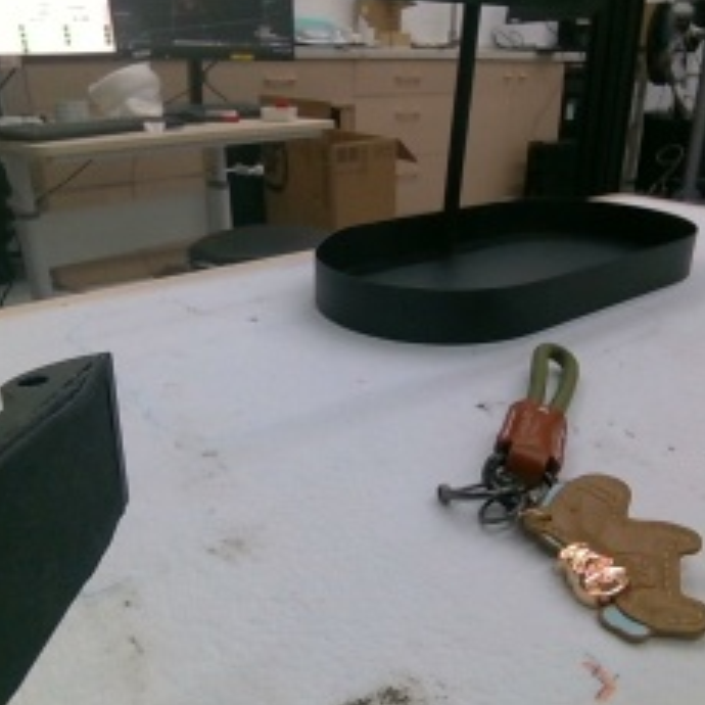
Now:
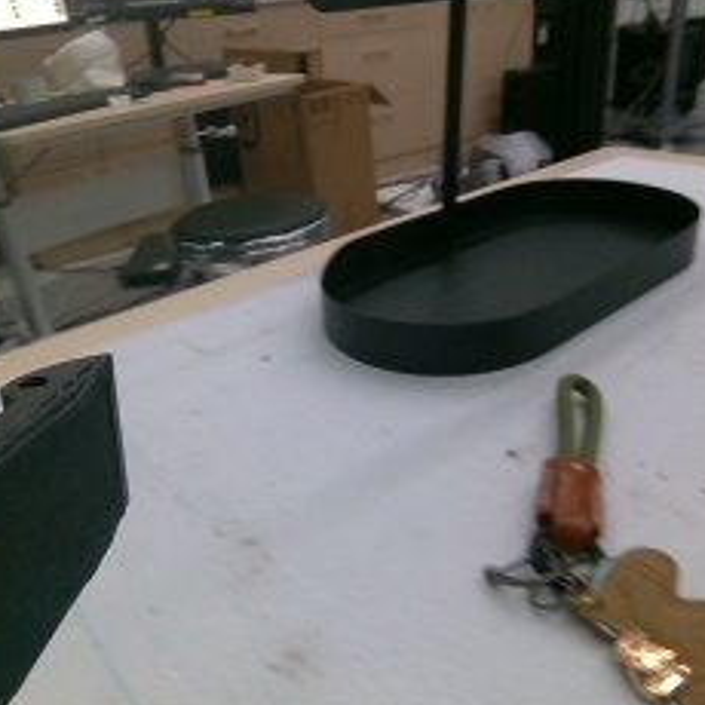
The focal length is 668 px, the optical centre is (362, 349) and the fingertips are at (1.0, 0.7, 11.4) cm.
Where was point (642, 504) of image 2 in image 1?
[605, 453]
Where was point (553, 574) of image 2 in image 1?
[503, 489]
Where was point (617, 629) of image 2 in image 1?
[562, 541]
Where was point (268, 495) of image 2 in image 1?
[234, 420]
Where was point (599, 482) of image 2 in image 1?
[563, 428]
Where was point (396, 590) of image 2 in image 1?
[347, 500]
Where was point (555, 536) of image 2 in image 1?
[511, 463]
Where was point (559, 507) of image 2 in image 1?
[518, 437]
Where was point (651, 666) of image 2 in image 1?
[592, 572]
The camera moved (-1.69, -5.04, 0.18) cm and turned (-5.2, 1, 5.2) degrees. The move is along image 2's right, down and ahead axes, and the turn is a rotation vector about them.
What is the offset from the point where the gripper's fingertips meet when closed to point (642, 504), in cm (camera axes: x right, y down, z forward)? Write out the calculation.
In image 1: (605, 453)
Lens distortion: small
Corrected for the turn = (605, 453) rotated by (5.2, -1, -5.2) degrees = (595, 370)
Shift in y = 370 - 504 = -134 px
Pixels from centre = 370 - 349 = 21 px
Depth = (focal length × move down - pixels from centre × move ahead) / shift = (668 × (-5.04) - 21 × 0.18) / (-134) = (-3366.72 - 3.78) / (-134) = -3370.5 / (-134) = 25.2 cm
Right of the camera = (x - centre x) × depth / focal length = (642 - 362) × 25.2 / 668 = 10.6 cm
Down from the camera = (y - centre y) × depth / focal length = (504 - 349) × 25.2 / 668 = 5.8 cm
From the fingertips = (right, down, depth) - fingertips = (10.6, 5.8, 25.2) - (1.0, 0.7, 11.4) = (9.6, 5.1, 13.8) cm
Between the fingers? no
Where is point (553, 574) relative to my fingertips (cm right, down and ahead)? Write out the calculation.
In image 1: (503, 489)
Lens distortion: small
Corrected for the turn = (503, 489) rotated by (5.2, -1, -5.2) degrees = (498, 414)
Shift in y = 414 - 574 = -160 px
Pixels from centre = 414 - 349 = 65 px
Depth = (focal length × move down - pixels from centre × move ahead) / shift = (668 × (-5.04) - 65 × 0.18) / (-160) = (-3366.72 - 11.7) / (-160) = -3378.42 / (-160) = 21.1 cm
Right of the camera = (x - centre x) × depth / focal length = (553 - 362) × 21.1 / 668 = 6.0 cm
Down from the camera = (y - centre y) × depth / focal length = (574 - 349) × 21.1 / 668 = 7.1 cm
From the fingertips = (right, down, depth) - fingertips = (6.0, 7.1, 21.1) - (1.0, 0.7, 11.4) = (5.0, 6.4, 9.7) cm
Between the fingers? no
